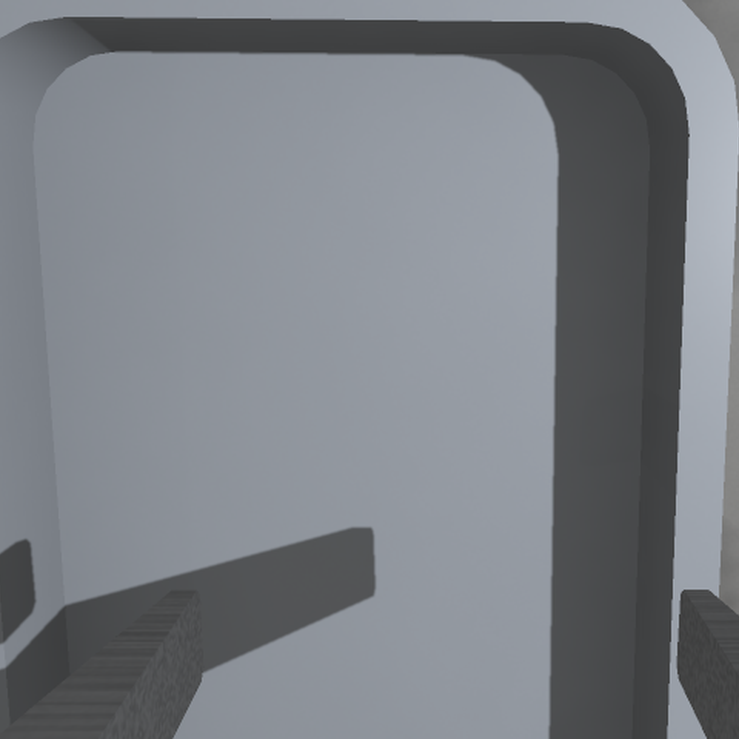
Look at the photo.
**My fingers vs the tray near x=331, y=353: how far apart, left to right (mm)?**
left 21 millimetres

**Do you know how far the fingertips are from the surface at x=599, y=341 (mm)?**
around 72 millimetres

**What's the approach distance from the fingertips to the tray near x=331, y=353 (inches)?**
around 2.3 inches

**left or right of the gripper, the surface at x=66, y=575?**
left

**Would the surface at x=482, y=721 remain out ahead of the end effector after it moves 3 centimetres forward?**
yes

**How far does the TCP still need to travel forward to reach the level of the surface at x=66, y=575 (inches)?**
around 2.2 inches

